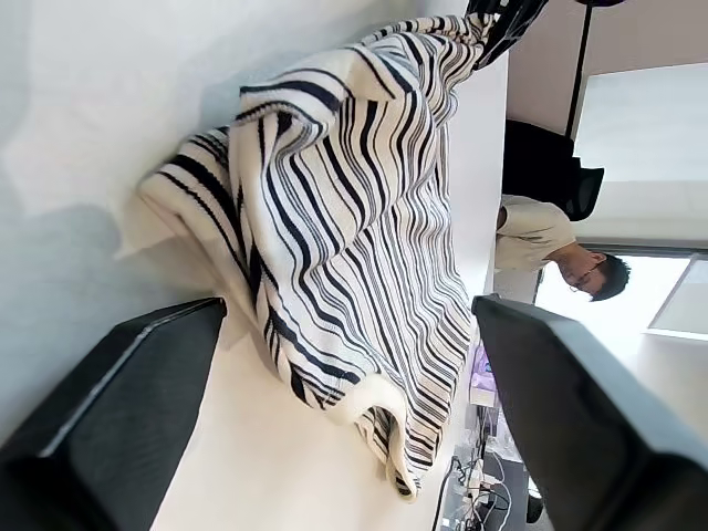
What's the distance to the spot at 148,222 from the camera position? Reply in plain English. The spot at 148,222 lies at roughly 7.8 cm from the camera.
Depth of the spot at 136,113 from the viewer? Reply in plain English. From the viewpoint of this photo, the spot at 136,113 is 7.4 cm away.
Estimate the distance that separates the spot at 288,375 and the spot at 104,47. Reply in plain English. The spot at 104,47 lies at a distance from the spot at 288,375 of about 9.2 cm.
